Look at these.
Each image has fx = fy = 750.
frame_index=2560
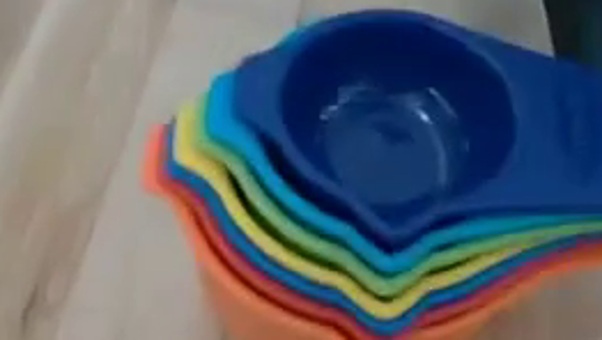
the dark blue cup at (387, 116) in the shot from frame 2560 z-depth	172 millimeters
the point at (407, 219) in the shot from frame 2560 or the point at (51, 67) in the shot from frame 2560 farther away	The point at (51, 67) in the shot from frame 2560
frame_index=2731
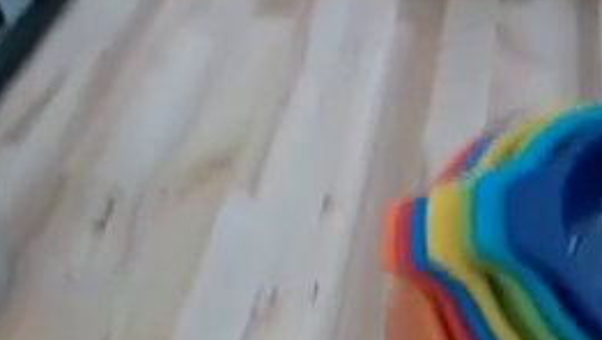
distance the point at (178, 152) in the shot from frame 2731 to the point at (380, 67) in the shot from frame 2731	192 millimeters
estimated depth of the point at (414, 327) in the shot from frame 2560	145 millimeters
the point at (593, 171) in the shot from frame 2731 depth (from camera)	153 millimeters
